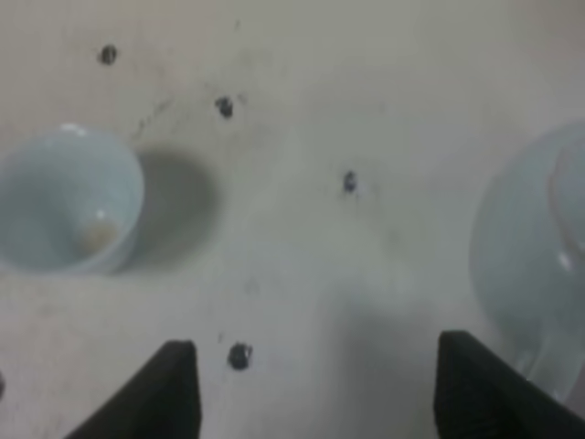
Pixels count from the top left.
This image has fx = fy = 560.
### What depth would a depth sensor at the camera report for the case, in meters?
case not found

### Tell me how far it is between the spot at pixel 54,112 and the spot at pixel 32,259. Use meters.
0.098 meters

